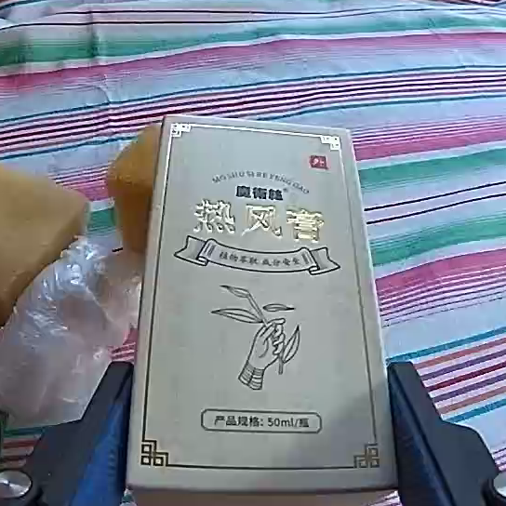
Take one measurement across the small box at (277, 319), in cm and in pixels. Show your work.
Physical span ≈ 4.8 cm
Opposite edges: (141, 317), (379, 322)
Span in pixels = √((379 − 141)² + (322 − 317)²) = 238 px
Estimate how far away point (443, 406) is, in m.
0.20
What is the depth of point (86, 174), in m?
0.27
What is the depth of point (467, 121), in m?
0.31
